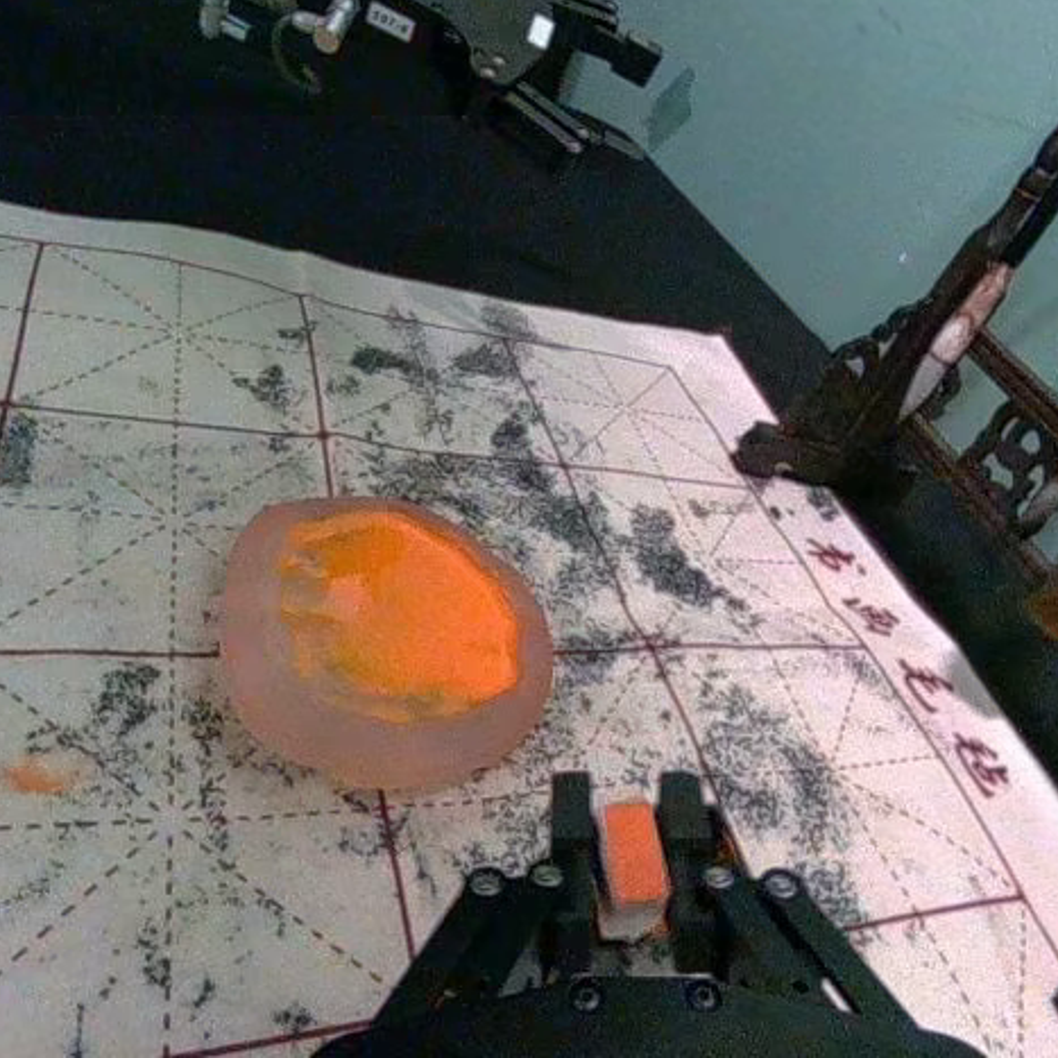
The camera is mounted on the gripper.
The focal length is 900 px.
the small orange-ended block longest visible dimension	2 cm
depth of the small orange-ended block	12 cm
